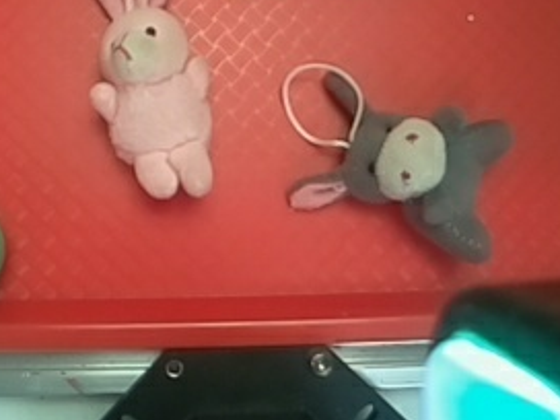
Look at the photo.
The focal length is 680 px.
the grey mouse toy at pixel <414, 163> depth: 27.6cm
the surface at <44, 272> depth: 27.5cm
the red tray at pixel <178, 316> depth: 27.4cm
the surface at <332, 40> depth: 29.2cm
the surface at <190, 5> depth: 28.3cm
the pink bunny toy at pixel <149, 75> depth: 25.2cm
